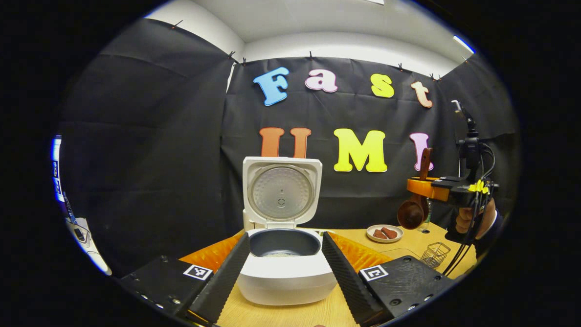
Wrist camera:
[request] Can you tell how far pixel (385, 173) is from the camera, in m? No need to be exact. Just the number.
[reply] 0.84
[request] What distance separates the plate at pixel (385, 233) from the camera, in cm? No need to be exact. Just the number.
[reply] 60
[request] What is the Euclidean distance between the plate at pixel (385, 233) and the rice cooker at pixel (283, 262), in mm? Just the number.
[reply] 655
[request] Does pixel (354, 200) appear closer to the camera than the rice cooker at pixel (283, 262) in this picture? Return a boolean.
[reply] false
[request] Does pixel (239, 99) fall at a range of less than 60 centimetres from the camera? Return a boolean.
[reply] false
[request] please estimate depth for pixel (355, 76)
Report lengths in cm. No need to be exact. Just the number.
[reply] 90
